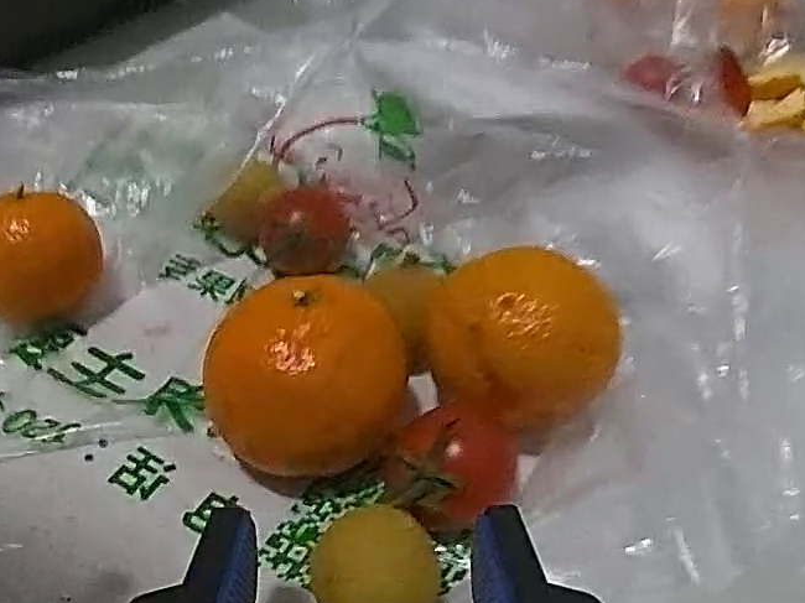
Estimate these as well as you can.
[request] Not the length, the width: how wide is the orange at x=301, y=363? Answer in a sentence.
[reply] The real-world width of the orange at x=301, y=363 is close to 43 millimeters.
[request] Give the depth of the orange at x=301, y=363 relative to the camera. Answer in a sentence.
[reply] The camera sees the orange at x=301, y=363 at a depth of 151 millimeters.
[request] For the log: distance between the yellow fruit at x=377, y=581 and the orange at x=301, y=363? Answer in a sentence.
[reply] The orange at x=301, y=363 lies at a distance from the yellow fruit at x=377, y=581 of about 46 millimeters.
